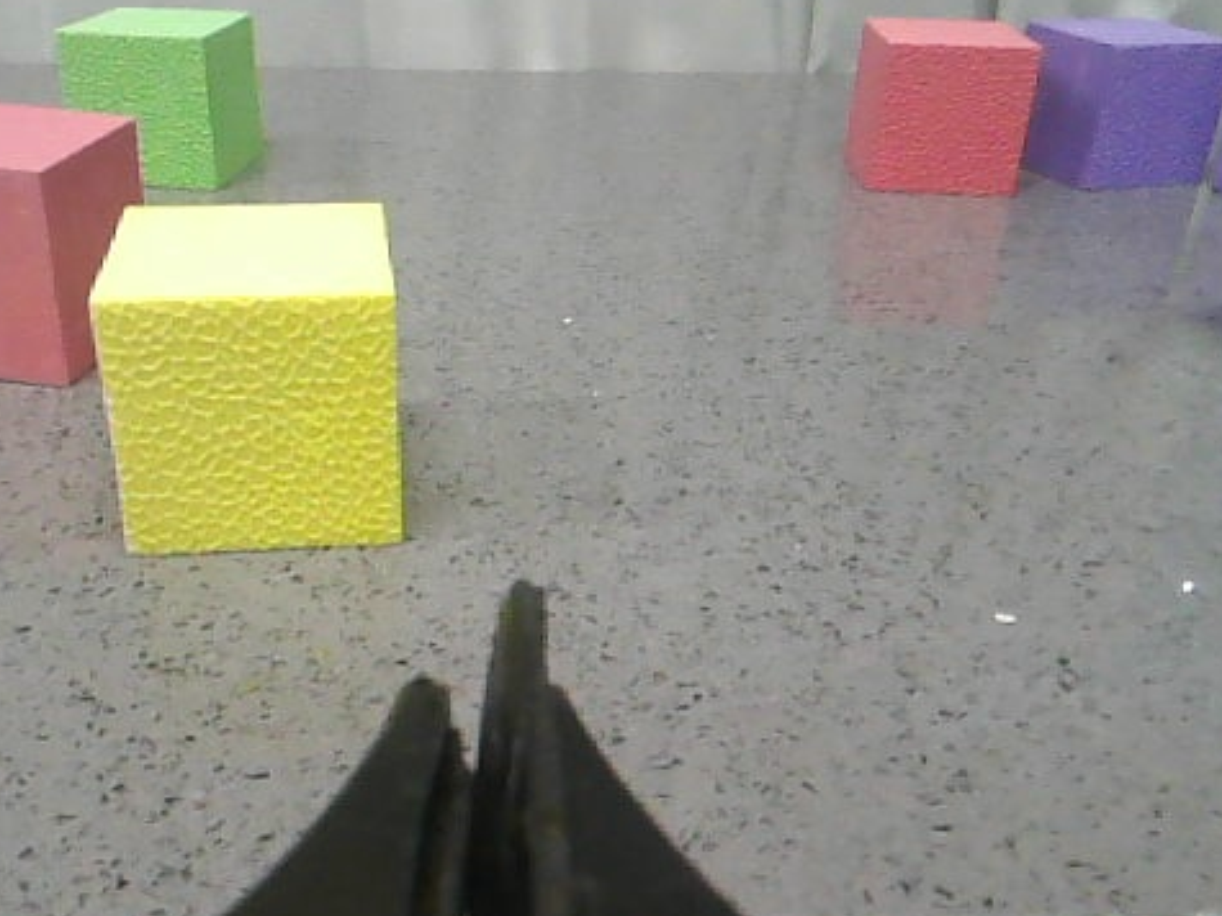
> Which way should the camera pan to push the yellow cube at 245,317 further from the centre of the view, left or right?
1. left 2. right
2
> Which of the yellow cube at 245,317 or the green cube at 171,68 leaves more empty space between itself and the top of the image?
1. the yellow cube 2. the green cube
1
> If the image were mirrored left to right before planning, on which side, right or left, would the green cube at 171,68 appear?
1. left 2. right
2
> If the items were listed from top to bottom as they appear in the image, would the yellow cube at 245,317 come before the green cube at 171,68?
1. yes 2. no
2
